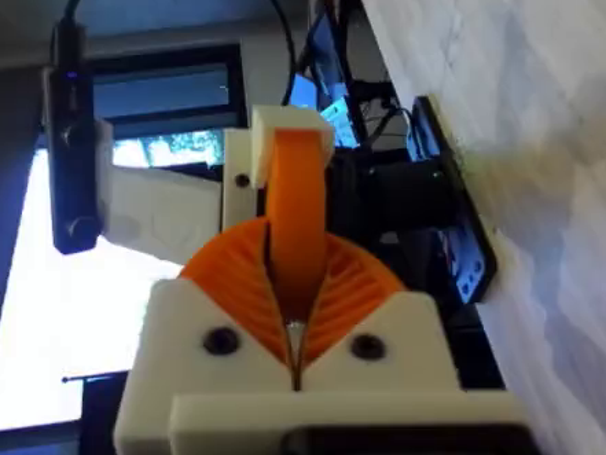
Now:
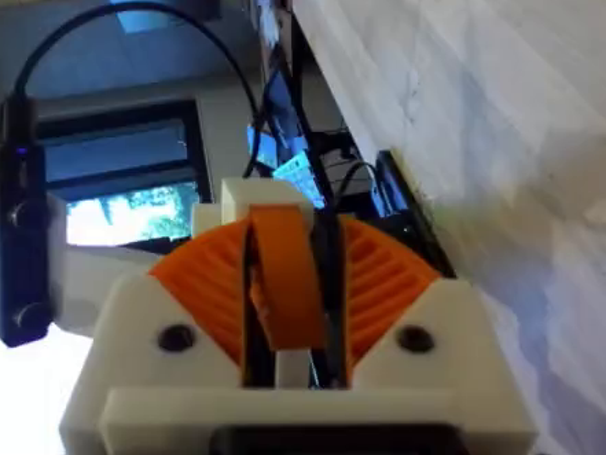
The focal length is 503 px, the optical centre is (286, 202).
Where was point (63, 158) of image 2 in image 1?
[112, 96]
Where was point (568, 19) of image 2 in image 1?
out of view
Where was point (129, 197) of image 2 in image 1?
[171, 140]
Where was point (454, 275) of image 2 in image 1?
[478, 220]
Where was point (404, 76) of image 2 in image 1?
[448, 18]
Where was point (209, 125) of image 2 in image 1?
[253, 71]
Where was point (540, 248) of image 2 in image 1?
[562, 192]
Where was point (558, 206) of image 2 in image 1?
[583, 150]
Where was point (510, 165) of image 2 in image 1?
[542, 109]
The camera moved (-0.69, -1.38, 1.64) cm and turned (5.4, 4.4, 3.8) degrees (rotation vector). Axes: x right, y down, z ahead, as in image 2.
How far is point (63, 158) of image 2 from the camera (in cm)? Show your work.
Match in image 1: (112, 96)
Lens distortion: small
With the camera's turn undone = (112, 96) rotated by (-5.4, -4.4, -3.8) degrees = (65, 155)
Parallax in y = 155 - 158 = -3 px, too small to triangulate
Depth ≈ 268.2 cm
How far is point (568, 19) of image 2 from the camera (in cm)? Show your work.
Match in image 1: out of view, so can't triangulate
Depth ≈ 23.5 cm
